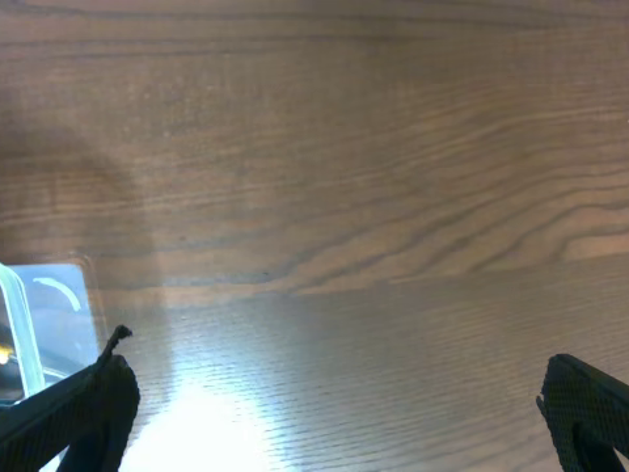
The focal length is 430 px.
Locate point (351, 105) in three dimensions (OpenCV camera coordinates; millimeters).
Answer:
(30, -102, 333)

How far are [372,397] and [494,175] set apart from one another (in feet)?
0.673

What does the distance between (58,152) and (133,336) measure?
14.9 cm

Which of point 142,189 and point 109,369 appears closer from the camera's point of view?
point 109,369

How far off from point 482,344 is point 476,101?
0.647 ft

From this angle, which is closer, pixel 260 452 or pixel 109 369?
pixel 109 369

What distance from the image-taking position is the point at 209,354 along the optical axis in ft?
1.095

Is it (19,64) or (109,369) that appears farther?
(19,64)

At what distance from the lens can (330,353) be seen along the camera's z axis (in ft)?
1.105

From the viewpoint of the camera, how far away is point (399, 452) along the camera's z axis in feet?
1.118

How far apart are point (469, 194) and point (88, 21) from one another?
0.322m

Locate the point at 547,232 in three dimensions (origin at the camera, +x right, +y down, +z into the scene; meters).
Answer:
(0.192, -0.003, 0.340)

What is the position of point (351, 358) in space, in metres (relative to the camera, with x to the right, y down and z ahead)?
(0.030, 0.097, 0.337)

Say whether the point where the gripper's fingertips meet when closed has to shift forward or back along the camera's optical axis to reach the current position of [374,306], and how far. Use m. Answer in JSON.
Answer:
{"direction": "forward", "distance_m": 0.242}

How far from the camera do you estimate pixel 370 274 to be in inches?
13.23

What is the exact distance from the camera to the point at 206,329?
333 millimetres

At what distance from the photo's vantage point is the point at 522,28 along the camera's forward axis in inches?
13.19

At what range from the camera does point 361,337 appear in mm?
337

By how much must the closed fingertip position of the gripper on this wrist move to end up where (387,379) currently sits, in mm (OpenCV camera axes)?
(54, 81, 244)

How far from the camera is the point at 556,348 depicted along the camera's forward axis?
13.51 inches

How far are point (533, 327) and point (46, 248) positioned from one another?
15.31 inches

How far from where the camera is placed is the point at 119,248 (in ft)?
1.082

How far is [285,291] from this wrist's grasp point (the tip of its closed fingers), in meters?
0.241

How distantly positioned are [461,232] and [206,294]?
20.8 cm

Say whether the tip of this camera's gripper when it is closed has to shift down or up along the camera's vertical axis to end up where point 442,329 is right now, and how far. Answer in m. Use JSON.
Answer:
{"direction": "down", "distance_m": 0.041}
